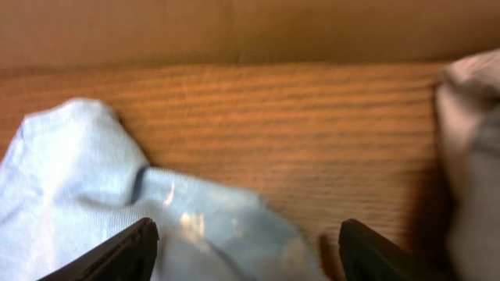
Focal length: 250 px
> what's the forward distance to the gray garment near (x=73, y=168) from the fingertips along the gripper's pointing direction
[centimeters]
3.9 centimeters in the pointing direction.
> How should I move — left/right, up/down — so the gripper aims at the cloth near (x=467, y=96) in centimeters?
Adjust 10.6 centimeters to the right and 4.0 centimeters up.
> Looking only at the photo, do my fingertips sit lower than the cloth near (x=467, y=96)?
Yes.
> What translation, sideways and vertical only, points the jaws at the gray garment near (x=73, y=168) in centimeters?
Move 9.0 centimeters to the left and 0.4 centimeters up.
